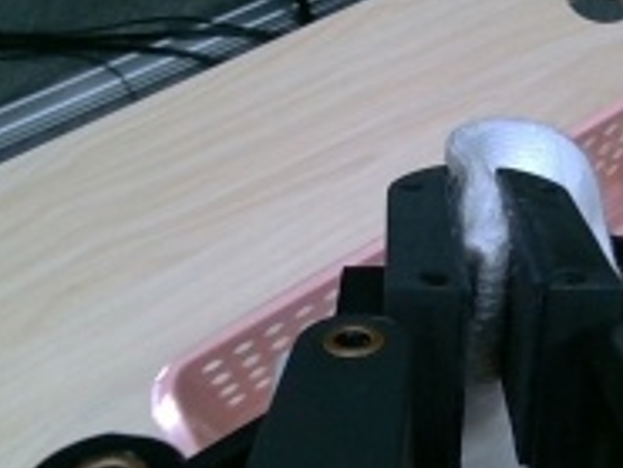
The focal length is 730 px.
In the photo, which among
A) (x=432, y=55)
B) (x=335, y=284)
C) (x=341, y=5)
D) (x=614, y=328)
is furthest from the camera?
(x=341, y=5)

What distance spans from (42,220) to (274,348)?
186 millimetres

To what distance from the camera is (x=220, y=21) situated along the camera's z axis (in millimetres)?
1395

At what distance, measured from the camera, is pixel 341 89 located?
474 millimetres

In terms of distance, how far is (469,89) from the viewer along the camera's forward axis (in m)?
0.463

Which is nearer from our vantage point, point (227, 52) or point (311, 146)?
point (311, 146)

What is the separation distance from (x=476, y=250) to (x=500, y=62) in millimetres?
405

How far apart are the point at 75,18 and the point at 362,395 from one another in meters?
1.495

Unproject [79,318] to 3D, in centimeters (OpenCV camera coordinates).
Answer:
(-12.3, 4.6, 41.8)

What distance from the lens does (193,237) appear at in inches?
17.10

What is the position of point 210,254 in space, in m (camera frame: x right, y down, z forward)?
(-0.055, 0.011, 0.428)

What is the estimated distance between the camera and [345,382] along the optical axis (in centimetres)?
7.0

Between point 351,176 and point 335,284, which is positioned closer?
point 335,284

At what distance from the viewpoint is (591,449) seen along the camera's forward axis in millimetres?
81

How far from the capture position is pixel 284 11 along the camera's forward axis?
1.392 meters

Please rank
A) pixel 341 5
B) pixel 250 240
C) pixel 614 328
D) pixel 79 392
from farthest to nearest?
1. pixel 341 5
2. pixel 250 240
3. pixel 79 392
4. pixel 614 328

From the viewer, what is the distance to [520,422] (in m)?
0.087

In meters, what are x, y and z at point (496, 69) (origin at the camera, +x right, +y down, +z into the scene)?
(0.122, -0.109, 0.468)

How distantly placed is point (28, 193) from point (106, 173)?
45mm

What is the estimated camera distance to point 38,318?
421 millimetres

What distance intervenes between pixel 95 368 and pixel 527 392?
1.150 feet

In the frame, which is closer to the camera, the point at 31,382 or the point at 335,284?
the point at 335,284

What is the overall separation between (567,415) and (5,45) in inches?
59.00
